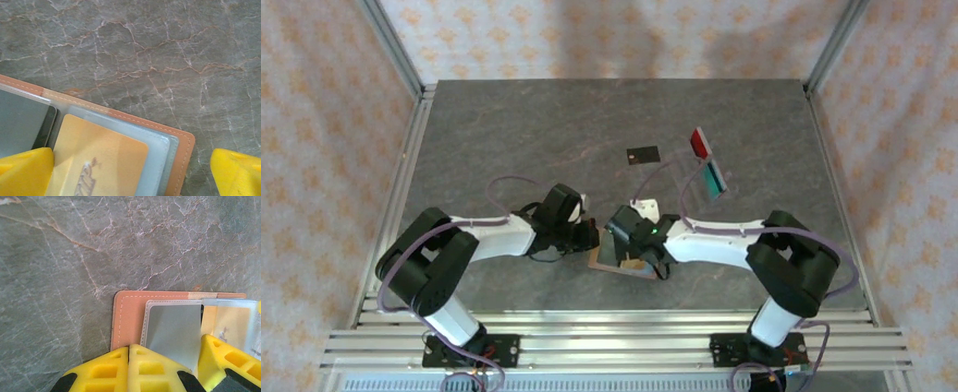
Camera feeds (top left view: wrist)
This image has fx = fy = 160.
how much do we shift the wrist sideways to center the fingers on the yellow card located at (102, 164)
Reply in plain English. Roughly 1.8 centimetres to the left for the yellow card located at (102, 164).
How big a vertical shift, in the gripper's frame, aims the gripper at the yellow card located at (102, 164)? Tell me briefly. Estimate: 0.6 centimetres down.
